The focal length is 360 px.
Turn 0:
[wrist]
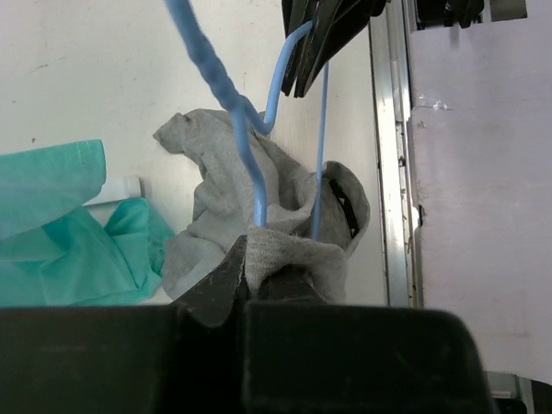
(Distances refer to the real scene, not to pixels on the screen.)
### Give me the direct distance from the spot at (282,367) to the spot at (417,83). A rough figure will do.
I get 44 centimetres.

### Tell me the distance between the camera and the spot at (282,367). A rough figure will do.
Roughly 3 centimetres from the viewpoint.

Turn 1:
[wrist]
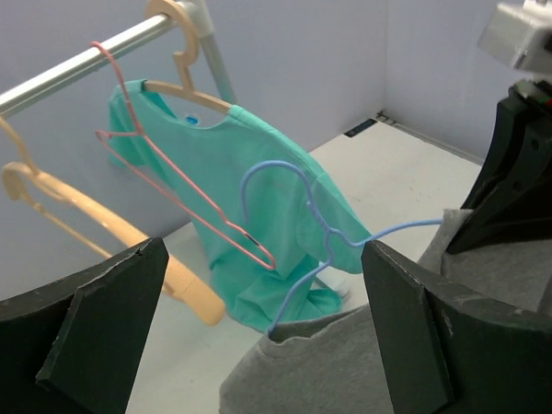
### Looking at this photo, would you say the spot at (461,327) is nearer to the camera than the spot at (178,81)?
Yes

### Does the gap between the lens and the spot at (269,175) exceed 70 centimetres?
No

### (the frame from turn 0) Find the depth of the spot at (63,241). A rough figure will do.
That's 42 centimetres.

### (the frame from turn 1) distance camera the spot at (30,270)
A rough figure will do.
It's 72 centimetres away.

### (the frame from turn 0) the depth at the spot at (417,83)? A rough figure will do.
About 41 centimetres.

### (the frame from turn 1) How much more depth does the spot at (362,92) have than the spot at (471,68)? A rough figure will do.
The spot at (362,92) is farther by 20 centimetres.

